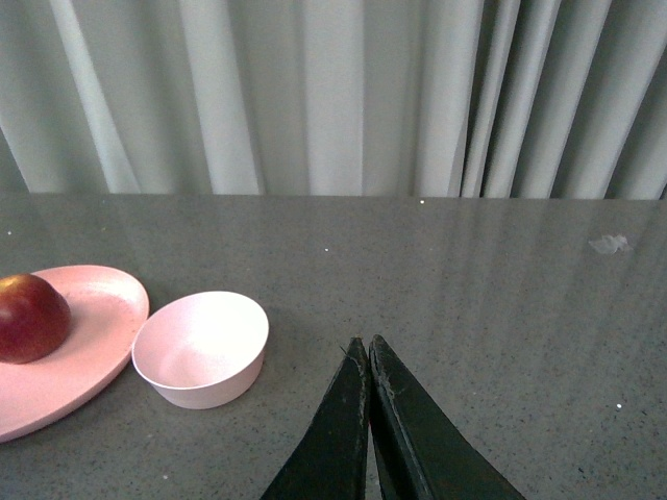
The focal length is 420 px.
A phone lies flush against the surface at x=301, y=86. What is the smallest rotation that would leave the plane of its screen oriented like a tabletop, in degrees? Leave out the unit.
88
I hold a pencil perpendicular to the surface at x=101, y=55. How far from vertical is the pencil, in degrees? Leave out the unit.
87
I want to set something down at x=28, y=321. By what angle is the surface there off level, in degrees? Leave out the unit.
70
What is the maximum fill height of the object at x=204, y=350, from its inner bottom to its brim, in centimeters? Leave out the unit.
3.8
